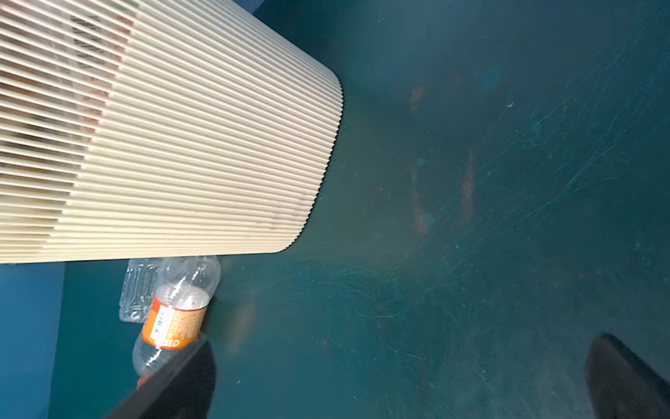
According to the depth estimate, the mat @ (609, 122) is 8.5 inches from the camera.
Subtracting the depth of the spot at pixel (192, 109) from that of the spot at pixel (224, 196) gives 1.7 inches.
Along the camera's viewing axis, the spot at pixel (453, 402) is 10.8 inches out.
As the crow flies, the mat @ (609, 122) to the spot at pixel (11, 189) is 13.6 inches.
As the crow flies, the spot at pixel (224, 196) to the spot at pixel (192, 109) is 2.8 inches.
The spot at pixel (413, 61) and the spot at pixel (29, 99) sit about 10.4 inches from each other.
